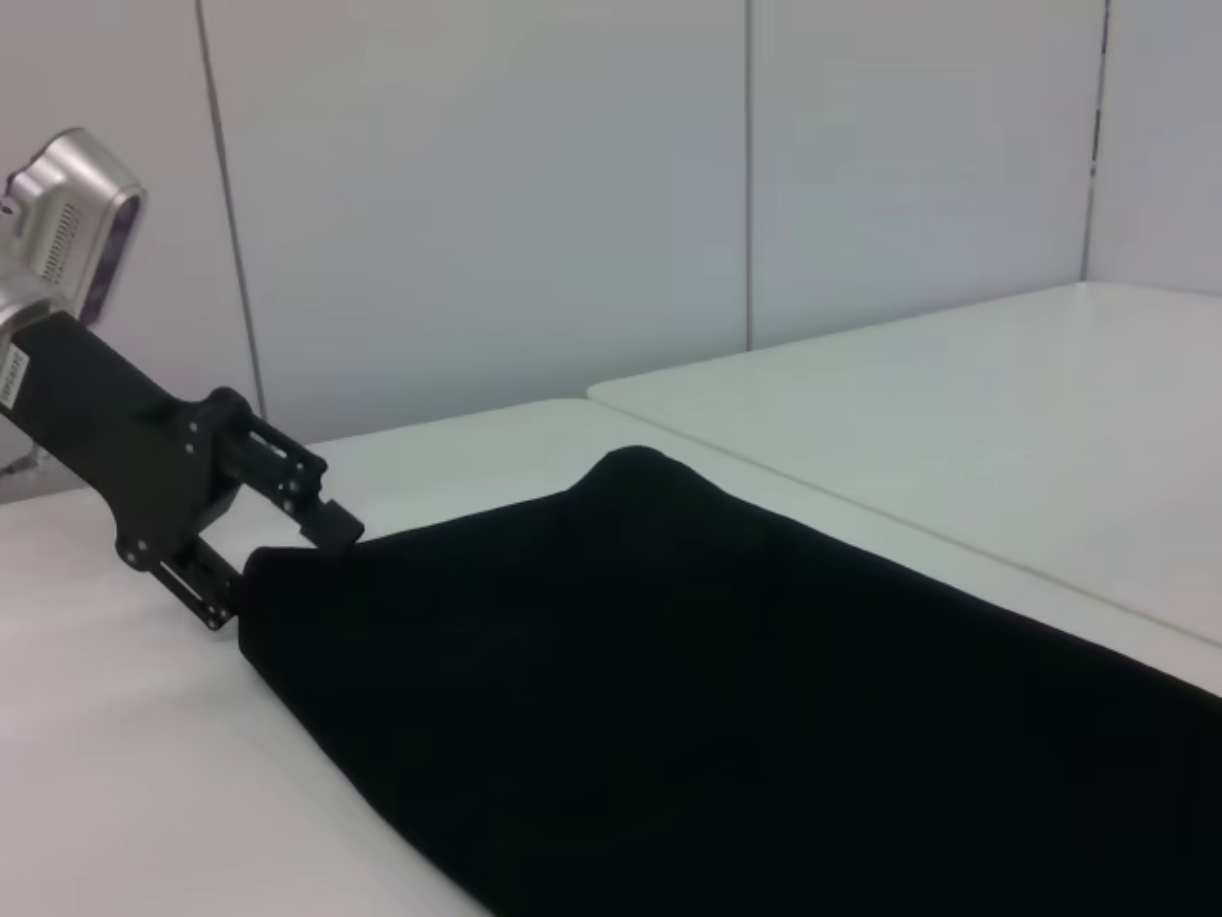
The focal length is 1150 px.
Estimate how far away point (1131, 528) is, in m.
0.57
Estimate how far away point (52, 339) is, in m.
0.47
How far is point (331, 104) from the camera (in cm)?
77.7
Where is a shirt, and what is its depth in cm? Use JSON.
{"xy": [764, 709], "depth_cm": 42.5}
